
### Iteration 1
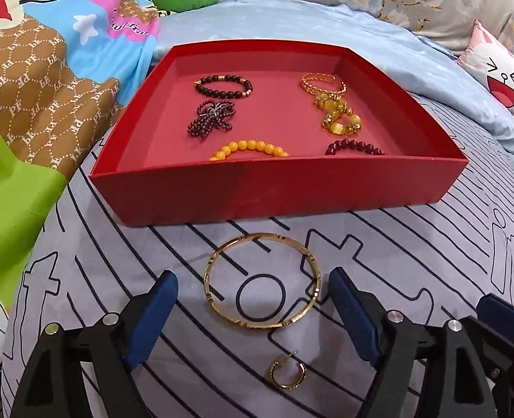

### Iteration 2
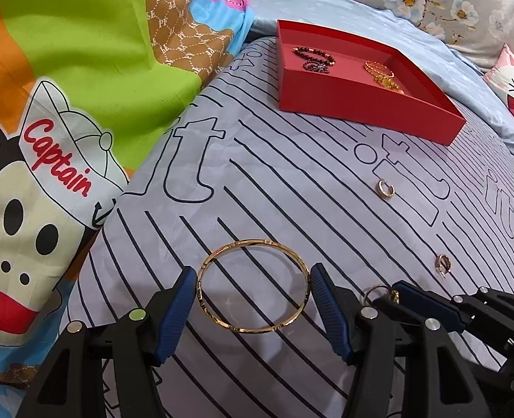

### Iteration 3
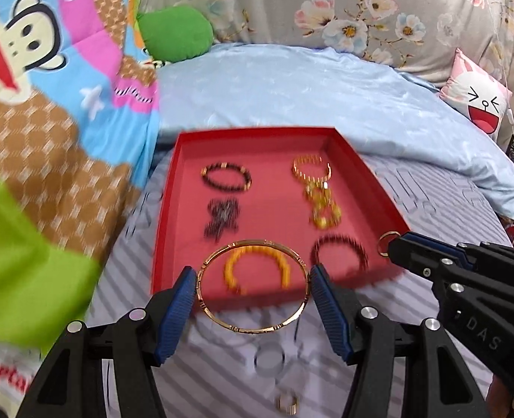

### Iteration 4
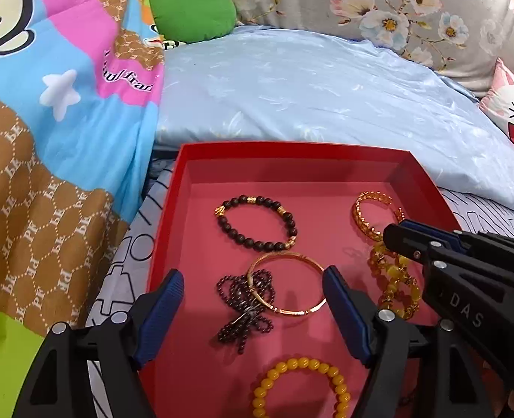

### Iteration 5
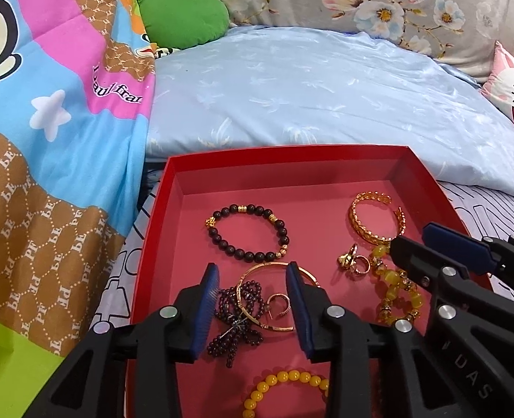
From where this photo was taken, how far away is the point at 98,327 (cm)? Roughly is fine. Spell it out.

six centimetres

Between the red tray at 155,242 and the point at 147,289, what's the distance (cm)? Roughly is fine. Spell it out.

three centimetres

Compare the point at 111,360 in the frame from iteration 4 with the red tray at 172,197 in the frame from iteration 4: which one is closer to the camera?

the point at 111,360 in the frame from iteration 4

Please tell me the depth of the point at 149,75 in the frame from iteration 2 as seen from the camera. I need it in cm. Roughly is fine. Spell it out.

twenty-one centimetres

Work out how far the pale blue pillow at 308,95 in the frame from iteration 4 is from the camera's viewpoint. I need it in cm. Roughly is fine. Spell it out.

thirty centimetres

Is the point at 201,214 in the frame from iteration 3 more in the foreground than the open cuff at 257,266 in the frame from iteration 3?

nope

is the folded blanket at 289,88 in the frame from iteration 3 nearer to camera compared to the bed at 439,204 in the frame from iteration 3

nope

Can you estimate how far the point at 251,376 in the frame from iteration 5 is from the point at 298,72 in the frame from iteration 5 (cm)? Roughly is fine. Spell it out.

forty-two centimetres

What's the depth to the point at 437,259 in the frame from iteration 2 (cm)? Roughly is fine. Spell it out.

fourteen centimetres

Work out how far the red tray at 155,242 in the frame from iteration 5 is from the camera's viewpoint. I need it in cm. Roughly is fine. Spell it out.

fifteen centimetres

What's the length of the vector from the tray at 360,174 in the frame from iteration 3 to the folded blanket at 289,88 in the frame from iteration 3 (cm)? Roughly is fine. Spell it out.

thirty-two centimetres

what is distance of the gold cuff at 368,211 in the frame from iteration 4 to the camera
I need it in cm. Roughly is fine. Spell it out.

twenty-one centimetres

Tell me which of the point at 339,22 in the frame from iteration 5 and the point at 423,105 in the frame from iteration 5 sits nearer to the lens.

the point at 423,105 in the frame from iteration 5

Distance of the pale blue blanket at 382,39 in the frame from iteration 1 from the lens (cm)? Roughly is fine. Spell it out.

forty-one centimetres

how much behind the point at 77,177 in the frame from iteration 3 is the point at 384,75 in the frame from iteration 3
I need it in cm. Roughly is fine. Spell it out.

fifty centimetres

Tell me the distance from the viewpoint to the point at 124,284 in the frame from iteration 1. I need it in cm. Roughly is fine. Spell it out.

eleven centimetres

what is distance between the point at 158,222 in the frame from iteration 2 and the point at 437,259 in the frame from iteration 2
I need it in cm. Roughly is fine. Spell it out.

twenty-two centimetres

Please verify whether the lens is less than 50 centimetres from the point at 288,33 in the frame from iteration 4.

nope

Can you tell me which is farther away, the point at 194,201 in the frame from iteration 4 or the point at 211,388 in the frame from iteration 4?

the point at 194,201 in the frame from iteration 4

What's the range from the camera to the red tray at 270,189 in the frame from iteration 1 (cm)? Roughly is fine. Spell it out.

twelve centimetres

